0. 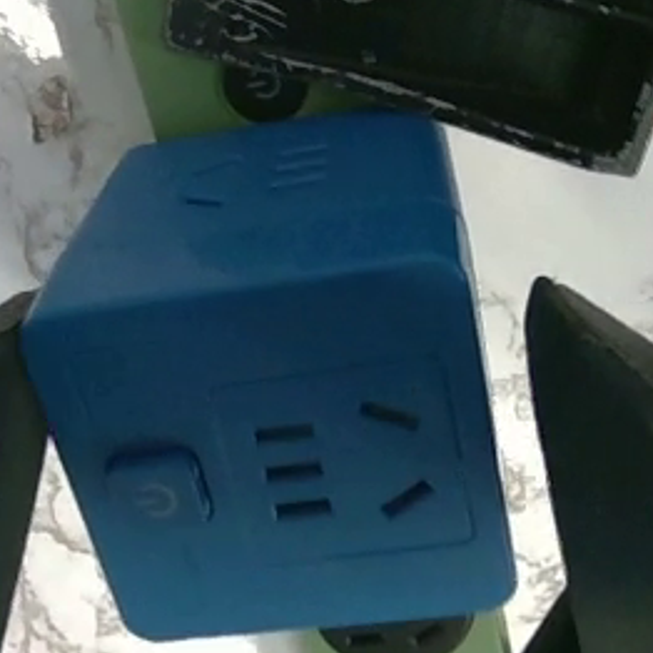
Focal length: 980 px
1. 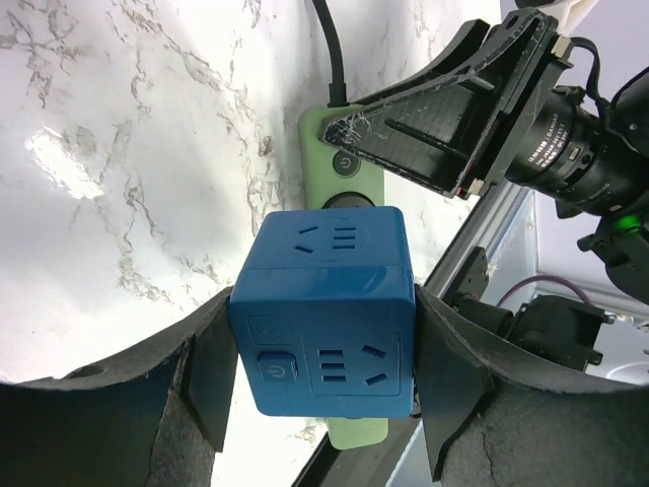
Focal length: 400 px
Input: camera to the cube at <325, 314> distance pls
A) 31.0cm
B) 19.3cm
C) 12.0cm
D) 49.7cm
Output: C)
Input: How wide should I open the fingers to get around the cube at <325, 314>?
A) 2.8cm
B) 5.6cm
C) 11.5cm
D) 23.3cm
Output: B)
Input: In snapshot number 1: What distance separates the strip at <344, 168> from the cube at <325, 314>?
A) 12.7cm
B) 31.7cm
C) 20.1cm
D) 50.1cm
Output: A)
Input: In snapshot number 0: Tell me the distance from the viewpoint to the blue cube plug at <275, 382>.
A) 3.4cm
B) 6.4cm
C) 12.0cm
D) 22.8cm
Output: C)
